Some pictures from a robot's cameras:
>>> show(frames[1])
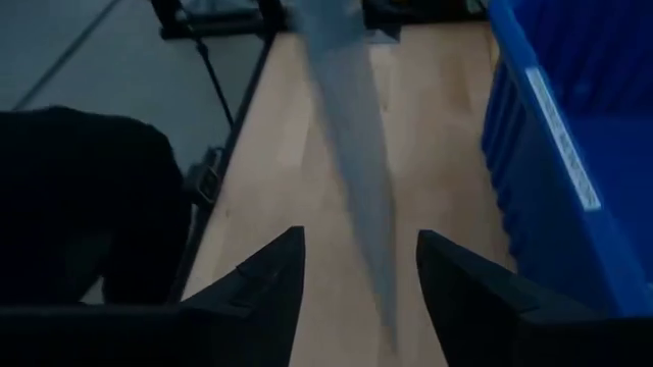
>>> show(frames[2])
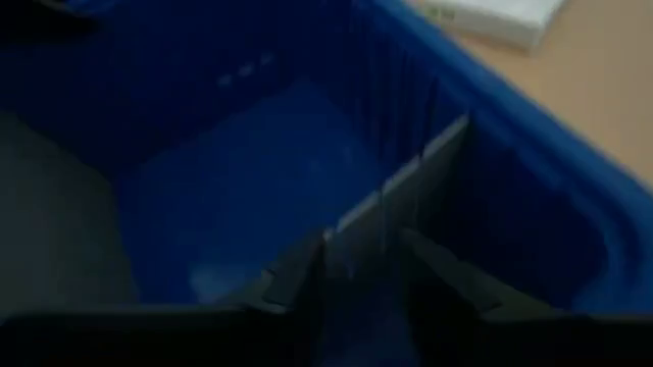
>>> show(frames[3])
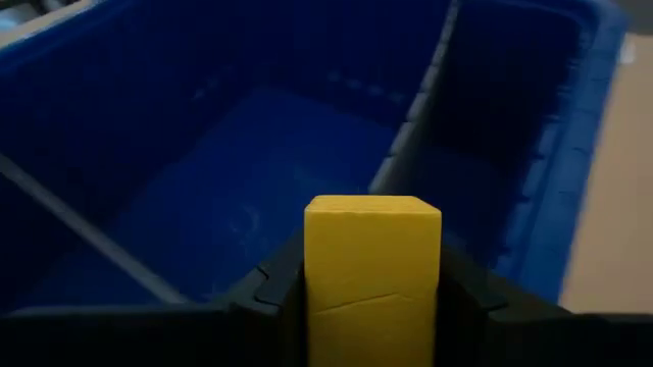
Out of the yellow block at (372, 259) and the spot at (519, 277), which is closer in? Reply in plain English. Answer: Of the yellow block at (372, 259) and the spot at (519, 277), the lower depth value goes to the yellow block at (372, 259).
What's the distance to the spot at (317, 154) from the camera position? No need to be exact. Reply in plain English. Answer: The estimated depth of the spot at (317, 154) from the camera is 17in.
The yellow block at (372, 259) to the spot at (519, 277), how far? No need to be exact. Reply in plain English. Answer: The distance of the yellow block at (372, 259) from the spot at (519, 277) is about 4in.
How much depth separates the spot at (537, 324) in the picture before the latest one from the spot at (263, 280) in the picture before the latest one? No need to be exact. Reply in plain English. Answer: The distance from the camera to the spot at (263, 280) in the picture before the latest one minus the distance to the spot at (537, 324) in the picture before the latest one comes out to 1in.
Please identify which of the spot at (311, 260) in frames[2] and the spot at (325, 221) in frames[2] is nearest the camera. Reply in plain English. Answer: Comparing how far the spot at (311, 260) in frames[2] and the spot at (325, 221) in frames[2] are from the camera, the nearer is the spot at (311, 260) in frames[2].
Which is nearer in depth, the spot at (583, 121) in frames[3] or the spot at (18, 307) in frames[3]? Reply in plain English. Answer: Between the spot at (583, 121) in frames[3] and the spot at (18, 307) in frames[3], the one more in the foreground is the spot at (583, 121) in frames[3].
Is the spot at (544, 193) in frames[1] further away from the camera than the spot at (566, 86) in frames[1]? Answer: No
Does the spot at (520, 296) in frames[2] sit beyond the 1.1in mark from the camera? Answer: Yes
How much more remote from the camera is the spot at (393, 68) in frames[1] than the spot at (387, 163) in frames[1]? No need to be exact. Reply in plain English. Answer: Relative to the spot at (387, 163) in frames[1], the spot at (393, 68) in frames[1] is further back by 5in.
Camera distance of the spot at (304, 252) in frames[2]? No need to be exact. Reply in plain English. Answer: The distance between the lens and the spot at (304, 252) in frames[2] is 3in.
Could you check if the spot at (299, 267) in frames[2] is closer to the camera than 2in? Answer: No
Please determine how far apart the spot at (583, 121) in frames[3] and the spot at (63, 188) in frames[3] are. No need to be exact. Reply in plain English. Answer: The direct distance between the spot at (583, 121) in frames[3] and the spot at (63, 188) in frames[3] works out to 17in.
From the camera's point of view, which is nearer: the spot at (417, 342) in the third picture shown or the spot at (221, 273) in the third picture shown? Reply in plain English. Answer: Comparing the spot at (417, 342) in the third picture shown with the spot at (221, 273) in the third picture shown, the nearer to the camera is the spot at (417, 342) in the third picture shown.
